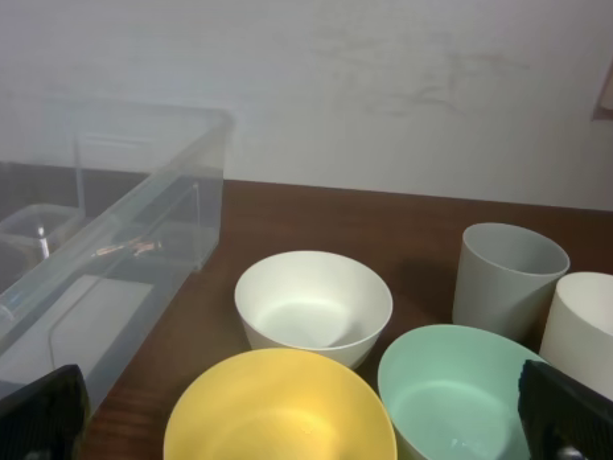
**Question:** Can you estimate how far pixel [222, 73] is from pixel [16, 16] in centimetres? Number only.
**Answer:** 27.6

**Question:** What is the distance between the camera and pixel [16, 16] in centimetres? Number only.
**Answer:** 53.9

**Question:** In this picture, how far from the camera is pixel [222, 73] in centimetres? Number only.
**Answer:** 55.8

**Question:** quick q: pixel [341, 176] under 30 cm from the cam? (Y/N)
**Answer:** N.

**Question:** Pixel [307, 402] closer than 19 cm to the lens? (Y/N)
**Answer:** N.

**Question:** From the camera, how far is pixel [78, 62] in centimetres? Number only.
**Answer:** 56.2

